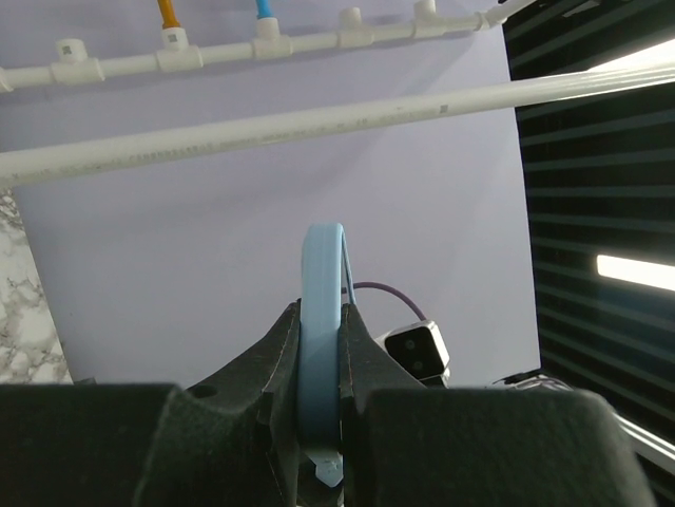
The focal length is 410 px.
Input: How far apart are the surface at (x=174, y=214) and the surface at (x=60, y=326) in real space, point to point?
(A) 2.0 in
(B) 6.1 in
(C) 10.7 in
(D) 3.5 in
Output: (C) 10.7 in
Input: What's the range from the camera to the surface at (x=174, y=214)?
(A) 29.0 in
(B) 43.4 in
Output: (A) 29.0 in
Input: How far away from the viewer does the surface at (x=278, y=440) sit?
(A) 1.7 in
(B) 3.2 in
(C) 6.1 in
Output: (B) 3.2 in
Input: camera to the surface at (x=130, y=192) distance pls
(A) 28.1 in
(B) 17.7 in
Output: (A) 28.1 in
Input: what's the real distance the surface at (x=151, y=41) to the surface at (x=278, y=440)
(A) 18.5 in
(B) 31.4 in
(C) 53.2 in
(D) 10.9 in
Output: (B) 31.4 in
Input: Which is the more distant of the surface at (x=151, y=41) and the surface at (x=390, y=333)?
(A) the surface at (x=151, y=41)
(B) the surface at (x=390, y=333)
Output: (A) the surface at (x=151, y=41)
Input: The surface at (x=60, y=326) is how far from the camera?
(A) 27.9 in
(B) 56.2 in
(C) 113.4 in
(D) 228.8 in
Output: (A) 27.9 in
Input: What distance is the surface at (x=396, y=91) from the camera at?
(A) 53.7 in
(B) 91.2 in
(C) 18.6 in
(D) 31.6 in
Output: (D) 31.6 in
